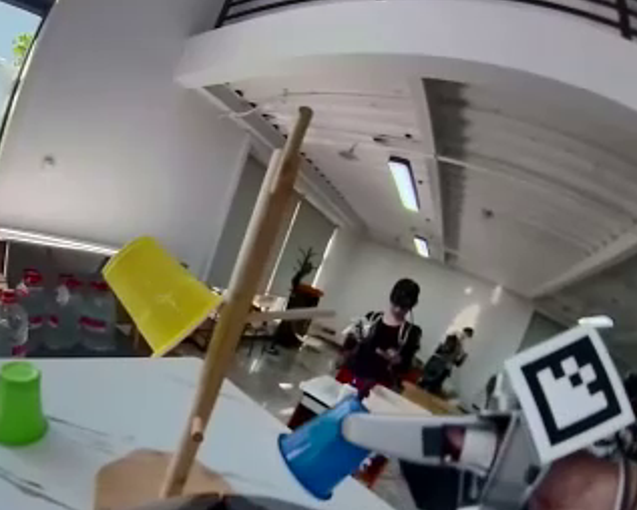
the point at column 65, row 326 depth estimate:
1.5 meters.
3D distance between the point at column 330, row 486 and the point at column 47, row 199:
2.6 meters.
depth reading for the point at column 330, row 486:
0.2 meters.
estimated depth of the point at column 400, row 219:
5.4 meters.
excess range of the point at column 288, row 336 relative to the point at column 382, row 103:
2.2 meters.
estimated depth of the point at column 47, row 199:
1.7 meters.
